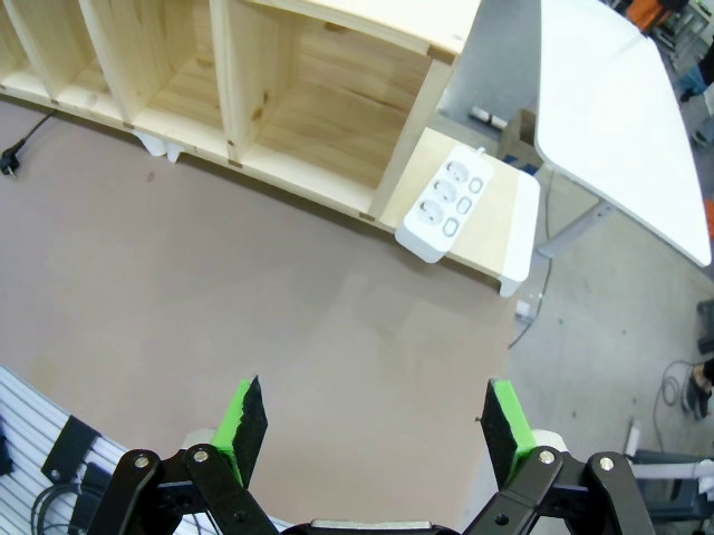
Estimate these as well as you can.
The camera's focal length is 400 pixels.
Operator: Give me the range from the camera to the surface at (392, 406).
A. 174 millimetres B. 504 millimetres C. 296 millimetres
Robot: B
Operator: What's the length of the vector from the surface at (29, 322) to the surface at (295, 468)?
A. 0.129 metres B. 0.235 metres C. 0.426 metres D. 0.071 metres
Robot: C
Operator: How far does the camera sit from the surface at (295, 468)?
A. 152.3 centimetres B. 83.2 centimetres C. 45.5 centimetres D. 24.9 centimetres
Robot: C
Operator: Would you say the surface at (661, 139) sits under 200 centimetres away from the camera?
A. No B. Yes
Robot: B
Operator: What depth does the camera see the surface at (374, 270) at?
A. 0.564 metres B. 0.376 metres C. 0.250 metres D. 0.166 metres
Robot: A
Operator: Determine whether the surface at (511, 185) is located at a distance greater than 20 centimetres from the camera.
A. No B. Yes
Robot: B
